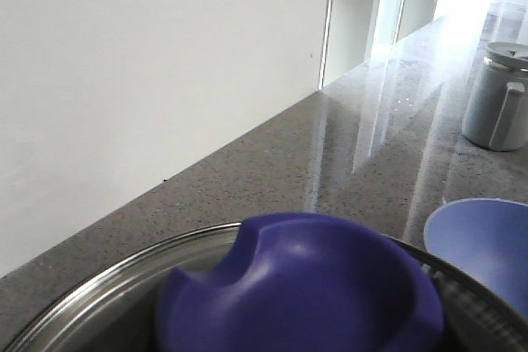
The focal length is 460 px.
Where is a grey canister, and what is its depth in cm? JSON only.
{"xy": [509, 85], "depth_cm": 57.6}
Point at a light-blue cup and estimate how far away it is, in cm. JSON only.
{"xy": [526, 252], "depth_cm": 40.0}
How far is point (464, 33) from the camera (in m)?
1.210
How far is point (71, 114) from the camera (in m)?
0.363
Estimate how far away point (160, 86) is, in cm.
43.7
